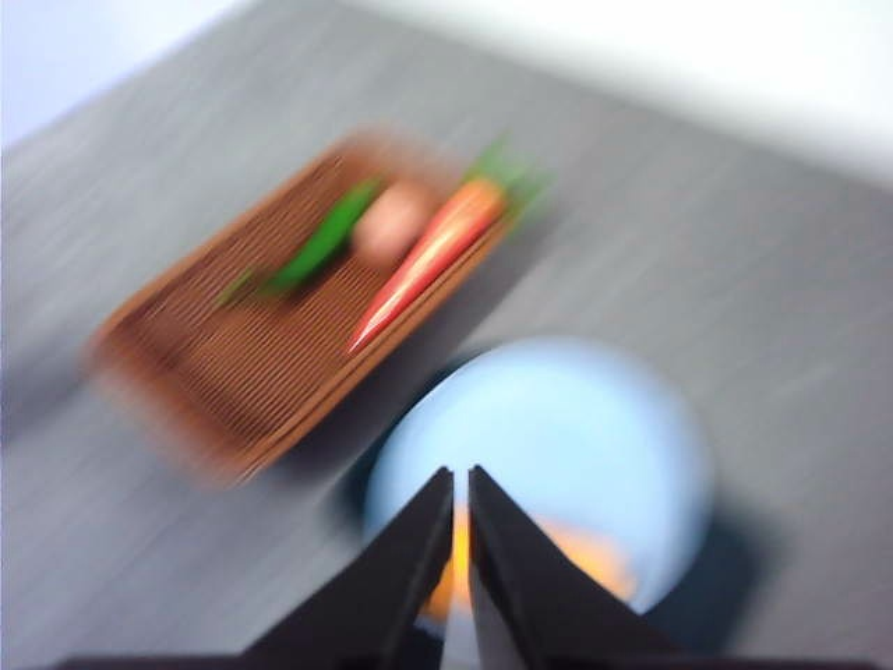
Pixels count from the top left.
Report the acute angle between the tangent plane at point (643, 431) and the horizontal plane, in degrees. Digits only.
30
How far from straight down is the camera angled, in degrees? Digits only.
36
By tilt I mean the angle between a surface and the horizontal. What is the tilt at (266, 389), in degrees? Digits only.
0
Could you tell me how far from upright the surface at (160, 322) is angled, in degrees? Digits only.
20
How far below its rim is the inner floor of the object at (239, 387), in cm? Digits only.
5.3
